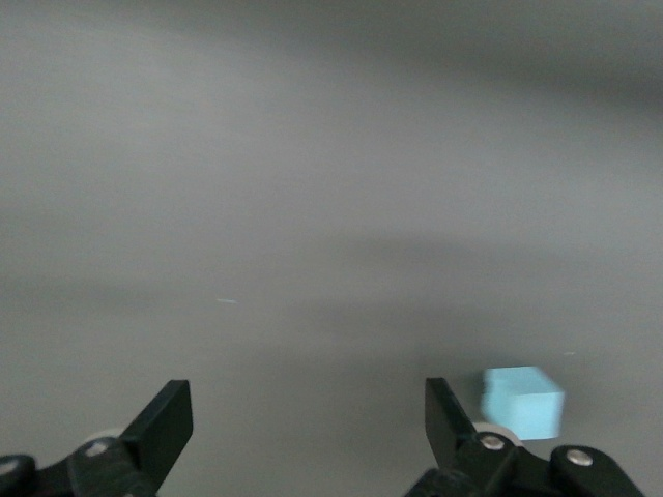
> I need to know which of the spot at [262, 187] and the spot at [487, 346] is farther from the camera.
A: the spot at [487, 346]
B: the spot at [262, 187]
A
> Is it the case that the spot at [361, 470] is closer to the camera than the spot at [366, 27]?
A: Yes
B: No
B
> Please report the distance between the lens and the spot at [29, 184].
A: 0.75 m
B: 0.41 m
B
> depth from camera for the spot at [529, 349]
A: 0.29 m
B: 0.85 m
C: 0.50 m
C
